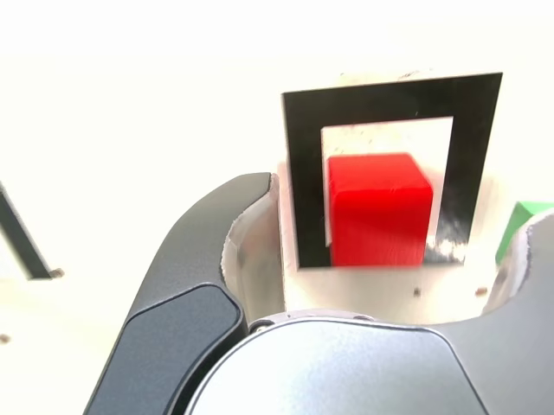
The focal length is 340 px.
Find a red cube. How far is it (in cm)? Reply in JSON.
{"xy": [379, 192], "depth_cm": 13.7}
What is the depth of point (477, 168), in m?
0.169
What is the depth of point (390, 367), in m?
0.052
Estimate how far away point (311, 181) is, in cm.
18.0
